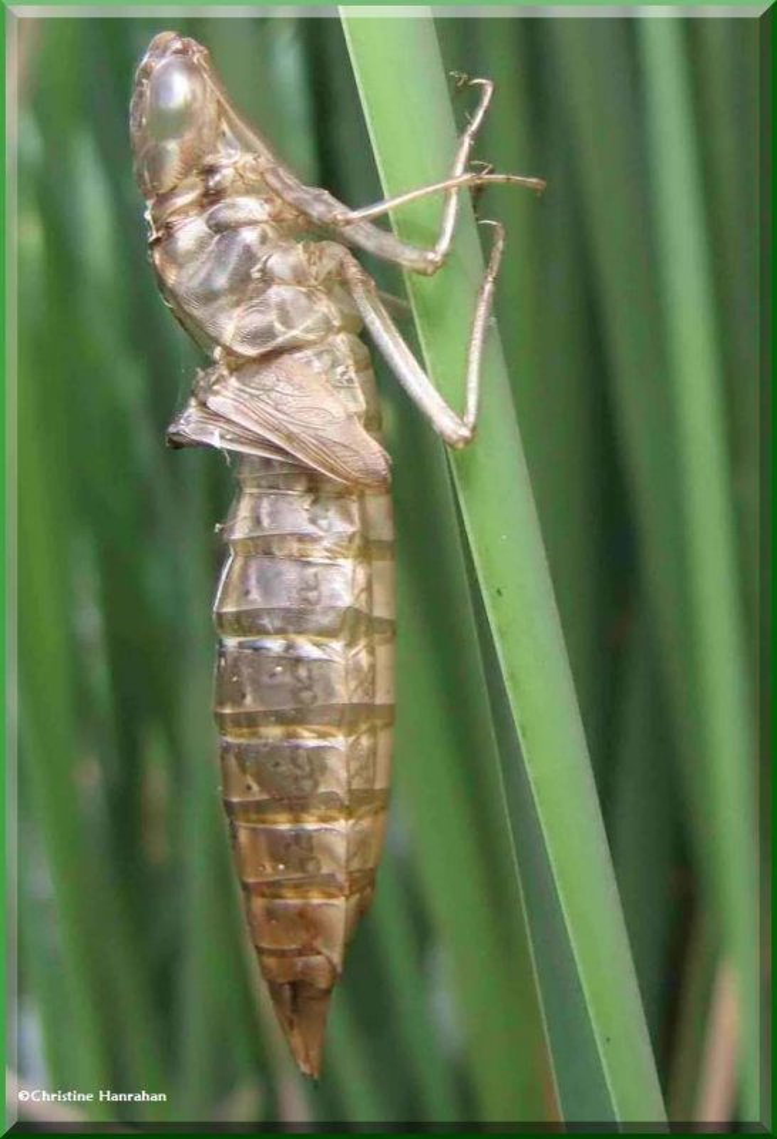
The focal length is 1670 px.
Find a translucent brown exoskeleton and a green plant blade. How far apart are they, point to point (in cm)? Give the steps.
Translucent brown exoskeleton: at (295, 496), depth ≈ 7.8 cm
Green plant blade: at (514, 557), depth ≈ 6.3 cm
Gap across the image ≈ 1.0 cm
Depth gap = 7.8 - 6.3 = 1.5 cm
Straight-line distance = √(gap across the image² + depth gap²) = √(1.0² + 1.5²) = 1.8 cm
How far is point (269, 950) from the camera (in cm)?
7.6
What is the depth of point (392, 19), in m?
0.062
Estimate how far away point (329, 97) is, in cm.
7.9
